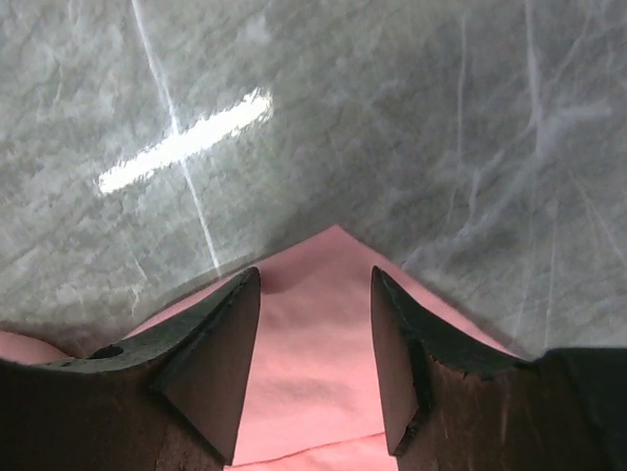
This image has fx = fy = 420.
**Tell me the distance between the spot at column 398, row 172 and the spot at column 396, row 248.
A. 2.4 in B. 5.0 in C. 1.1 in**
C

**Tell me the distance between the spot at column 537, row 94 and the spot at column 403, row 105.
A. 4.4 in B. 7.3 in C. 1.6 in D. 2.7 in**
C

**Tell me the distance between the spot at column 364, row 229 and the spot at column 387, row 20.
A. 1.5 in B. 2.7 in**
B

